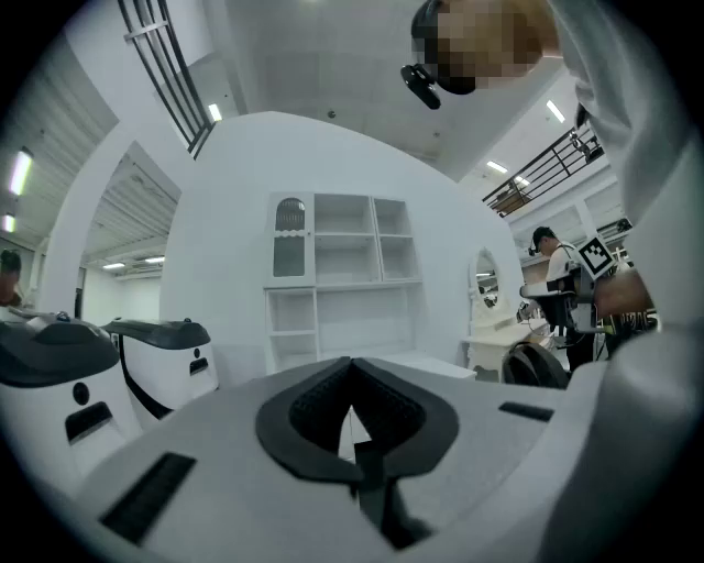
Query: From this vantage point, how far off is point (219, 282)?
Result: 106.6 cm
Query: I need to know: is point (439, 370) nearer the camera than point (409, 201) is?
Result: yes
Query: From the camera, how far is point (219, 332)?
Result: 99.4 cm
Query: Find the distance between point (293, 309) and the camera.
Result: 112.2 cm
Query: Depth of point (238, 213) from the viewer?
Result: 119.6 cm
